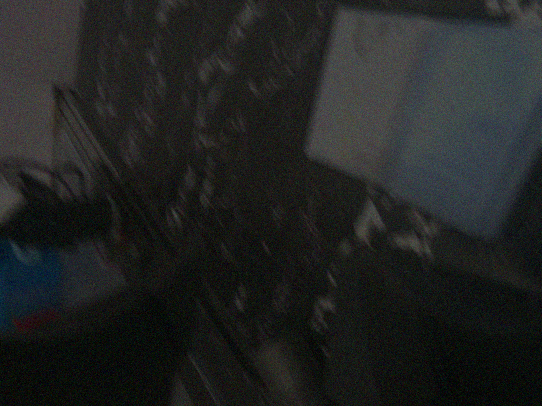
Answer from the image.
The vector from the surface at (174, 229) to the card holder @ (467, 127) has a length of 13.2 inches.
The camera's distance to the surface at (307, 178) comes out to 10.8 inches.
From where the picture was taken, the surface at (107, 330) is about 2.8 inches away.
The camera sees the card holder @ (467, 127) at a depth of 7.0 inches.
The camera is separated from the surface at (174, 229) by 17.0 inches.
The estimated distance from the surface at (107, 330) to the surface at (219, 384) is 14.6 inches.
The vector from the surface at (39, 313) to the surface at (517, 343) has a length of 39.6 inches.
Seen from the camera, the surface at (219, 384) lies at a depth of 15.6 inches.
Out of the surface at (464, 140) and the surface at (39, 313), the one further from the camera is the surface at (39, 313).
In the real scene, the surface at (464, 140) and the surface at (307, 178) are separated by 4.6 inches, point to point.
